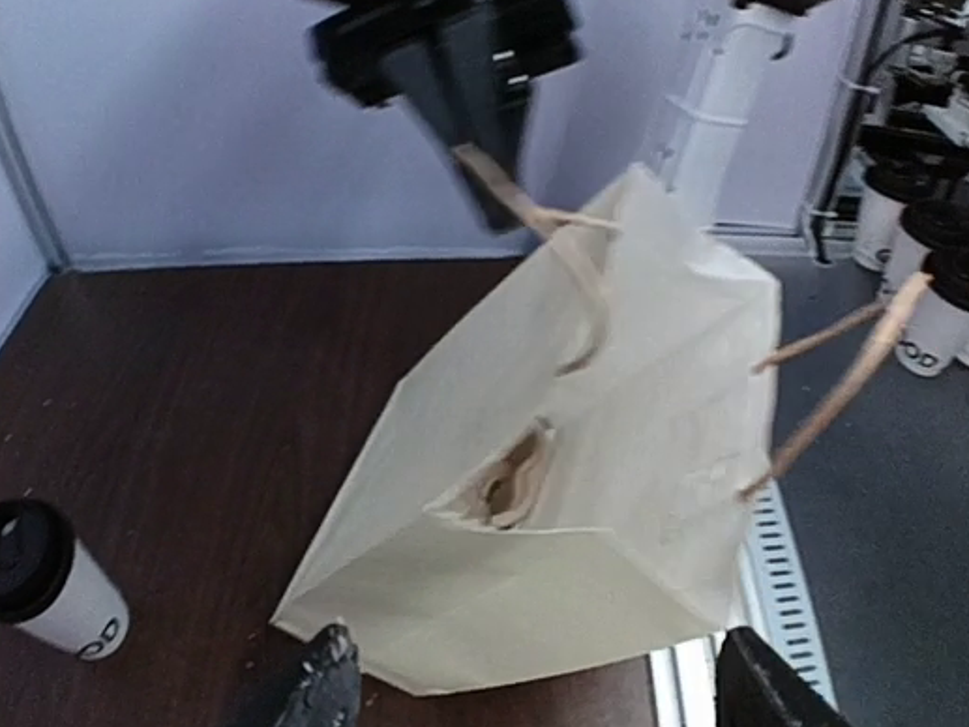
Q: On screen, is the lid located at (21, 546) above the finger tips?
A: yes
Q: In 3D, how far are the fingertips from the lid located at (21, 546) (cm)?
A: 38.1
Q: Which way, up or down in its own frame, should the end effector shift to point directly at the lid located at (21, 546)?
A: down
